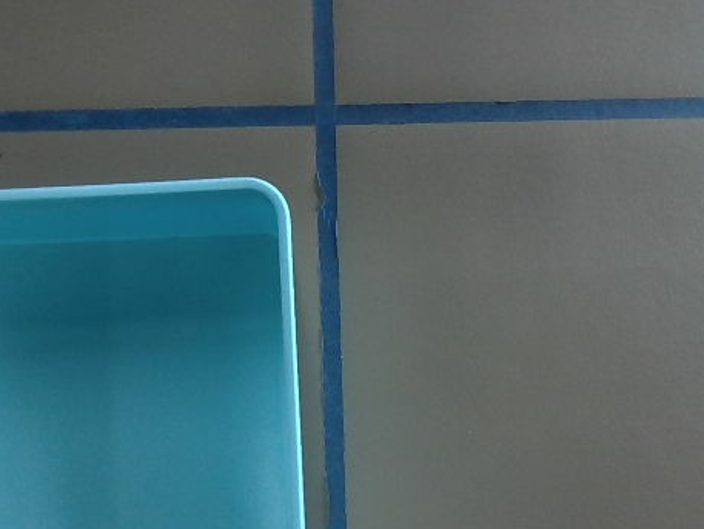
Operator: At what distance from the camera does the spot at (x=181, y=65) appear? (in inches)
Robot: 14.2 inches
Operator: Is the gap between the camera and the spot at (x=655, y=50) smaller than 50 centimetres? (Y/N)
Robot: Y
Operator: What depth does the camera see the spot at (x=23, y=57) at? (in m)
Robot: 0.362 metres
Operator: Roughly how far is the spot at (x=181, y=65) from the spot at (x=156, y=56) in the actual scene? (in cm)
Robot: 1.3 centimetres
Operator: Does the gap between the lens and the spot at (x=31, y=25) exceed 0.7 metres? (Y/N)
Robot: N
